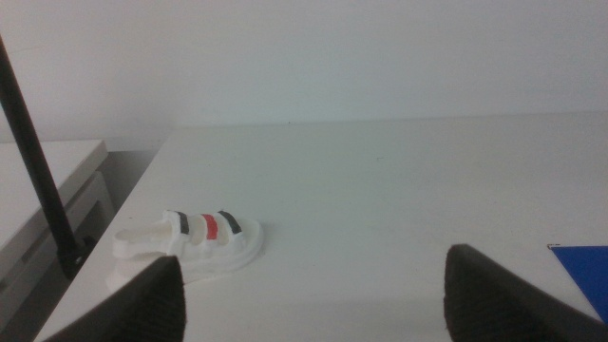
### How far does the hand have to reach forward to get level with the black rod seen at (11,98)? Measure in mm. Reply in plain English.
Ignoring sideways offset, the black rod seen at (11,98) is ahead of the fingertips along the gripper's pointing direction by 300 mm.

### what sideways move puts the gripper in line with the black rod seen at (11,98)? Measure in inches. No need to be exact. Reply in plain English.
The horizontal offset in the image from the tool tip to the black rod seen at (11,98) is 11 in to the left.

